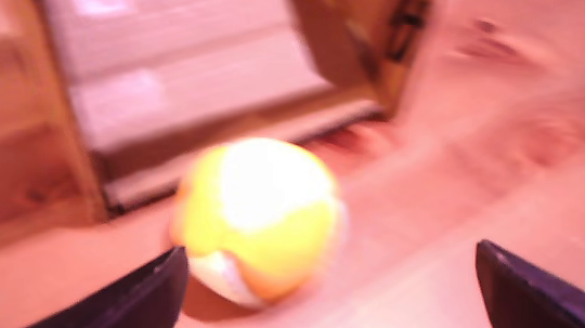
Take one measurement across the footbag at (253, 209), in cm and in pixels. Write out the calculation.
True span: about 5.6 cm
Edges: (222, 145), (294, 292)
Span in pixels = sqrt((294 - 222)^2 + (292 - 145)^2) = 164 px
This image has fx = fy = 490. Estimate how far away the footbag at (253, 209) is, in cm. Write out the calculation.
Depth = focal length * true span / span in pixels = 490 * 5.6 / 164 = 16.7 cm
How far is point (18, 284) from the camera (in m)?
0.174
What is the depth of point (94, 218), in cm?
19.5
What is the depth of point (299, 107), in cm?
23.2
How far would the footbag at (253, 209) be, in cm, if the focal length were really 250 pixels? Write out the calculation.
Depth = focal length * true span / span in pixels = 250 * 5.6 / 164 = 8.5 cm
